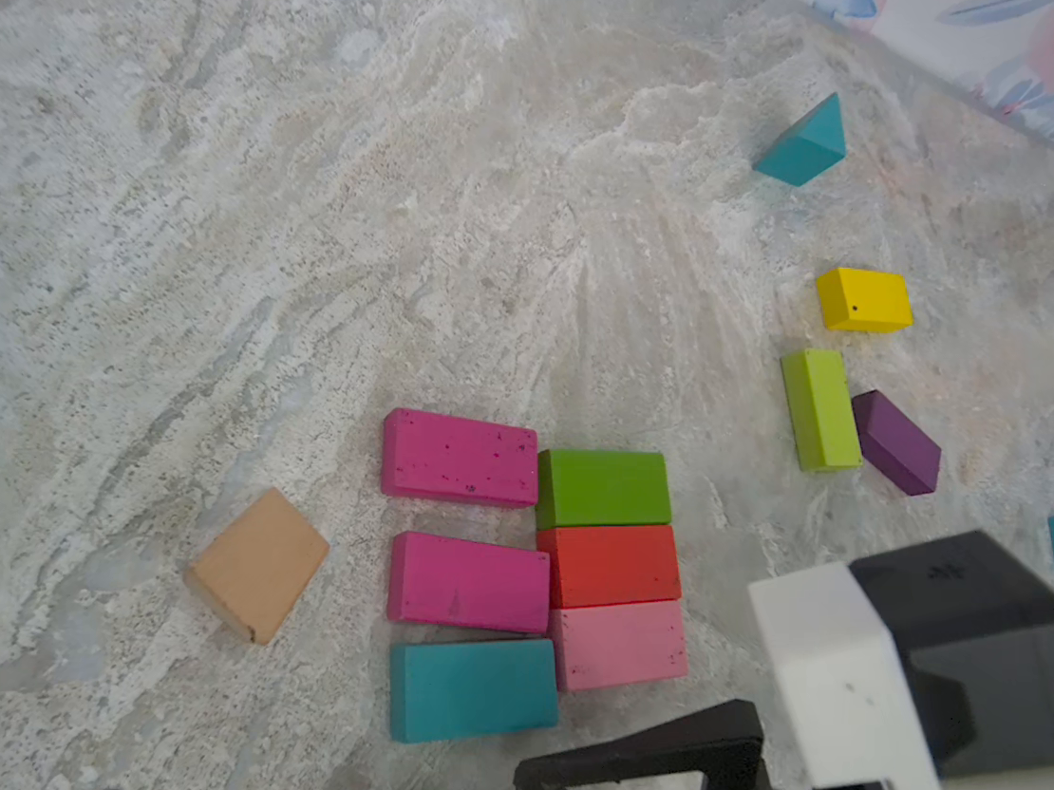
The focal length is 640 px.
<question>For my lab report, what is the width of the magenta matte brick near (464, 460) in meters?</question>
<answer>0.029 m</answer>
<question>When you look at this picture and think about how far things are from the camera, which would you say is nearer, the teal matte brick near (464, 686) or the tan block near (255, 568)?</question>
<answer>the tan block</answer>
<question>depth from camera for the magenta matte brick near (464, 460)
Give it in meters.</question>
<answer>0.240 m</answer>
